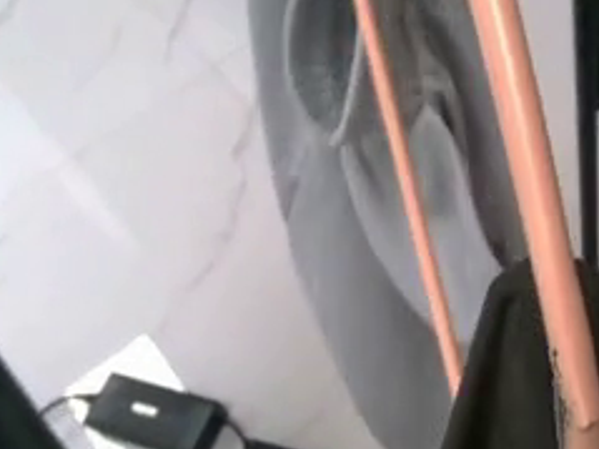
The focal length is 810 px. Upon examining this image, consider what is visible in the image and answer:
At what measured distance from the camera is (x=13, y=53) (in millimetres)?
2019

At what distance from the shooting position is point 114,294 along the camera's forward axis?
1.535m

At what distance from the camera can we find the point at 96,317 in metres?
1.516

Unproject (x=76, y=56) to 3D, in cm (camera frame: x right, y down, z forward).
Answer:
(-47.4, -36.3, 196.6)

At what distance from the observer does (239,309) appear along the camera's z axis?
4.749ft

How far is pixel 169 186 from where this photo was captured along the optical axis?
1.662m

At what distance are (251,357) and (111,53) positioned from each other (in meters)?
0.872

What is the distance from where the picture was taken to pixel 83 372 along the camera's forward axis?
145.2 centimetres

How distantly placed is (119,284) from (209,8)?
75.2cm

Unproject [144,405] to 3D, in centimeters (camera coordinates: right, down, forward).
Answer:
(-24.3, 29.0, 134.9)

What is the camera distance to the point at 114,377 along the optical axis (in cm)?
140.5

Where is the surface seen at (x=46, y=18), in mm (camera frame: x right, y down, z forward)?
(-561, -464, 2070)

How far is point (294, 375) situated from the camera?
134.1 centimetres

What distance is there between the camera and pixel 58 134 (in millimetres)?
1826

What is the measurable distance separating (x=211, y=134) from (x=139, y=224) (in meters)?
0.243
